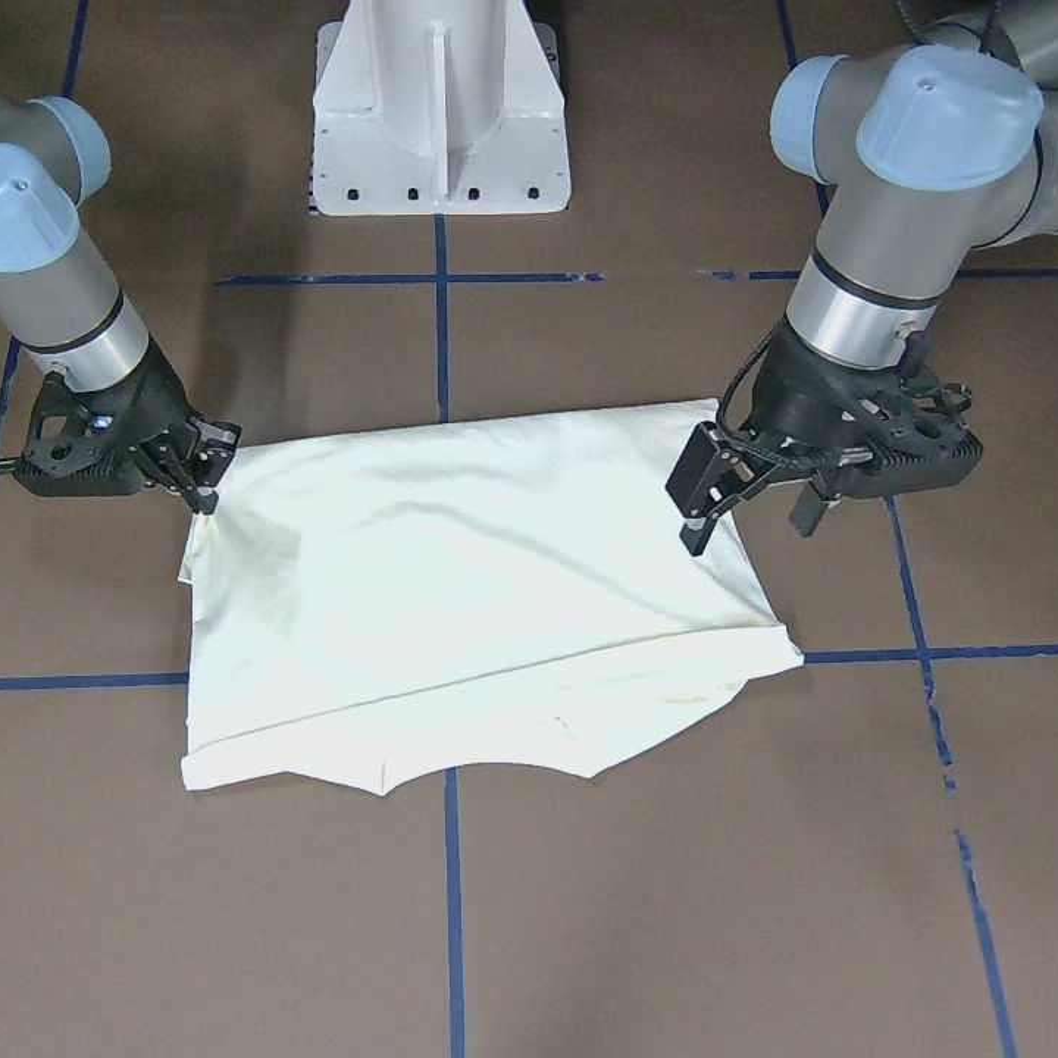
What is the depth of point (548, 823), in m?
0.784
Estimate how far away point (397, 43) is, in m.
0.941
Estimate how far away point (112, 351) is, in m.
0.675
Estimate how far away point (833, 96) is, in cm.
63.6
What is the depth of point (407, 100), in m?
1.000
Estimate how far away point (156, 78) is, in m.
1.091
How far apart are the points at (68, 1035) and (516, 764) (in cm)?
36.9
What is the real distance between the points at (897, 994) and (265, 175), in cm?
93.7
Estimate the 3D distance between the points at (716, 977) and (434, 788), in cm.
25.1
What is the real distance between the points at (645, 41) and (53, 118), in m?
0.677
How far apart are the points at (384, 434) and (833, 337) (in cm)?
45.5
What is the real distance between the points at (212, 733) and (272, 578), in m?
0.133
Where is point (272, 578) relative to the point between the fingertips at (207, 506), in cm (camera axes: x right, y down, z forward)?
6.3, 6.0, -3.3
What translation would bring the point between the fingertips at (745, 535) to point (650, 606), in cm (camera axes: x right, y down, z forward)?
-5.0, 5.9, 13.3
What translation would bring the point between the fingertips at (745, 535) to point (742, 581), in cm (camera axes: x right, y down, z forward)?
3.1, 3.8, 14.8
